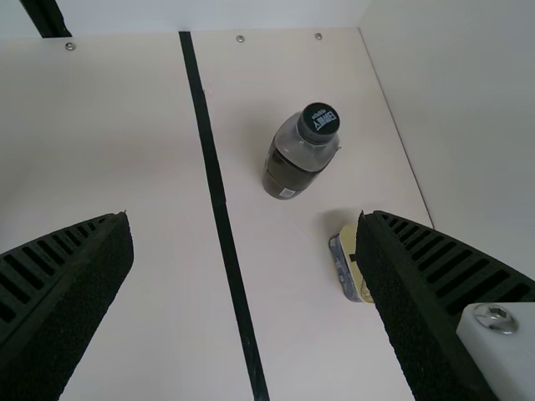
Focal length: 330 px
If you trim the photo inward from its left edge, which gets cut off first, the black strip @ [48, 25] or the black-capped bottle @ [305, 144]? Answer: The black strip
Taking x as the pixel column, increasing rightward, which object would argmin over x return: the black strip or the black-capped bottle @ [305, 144]? Answer: The black strip
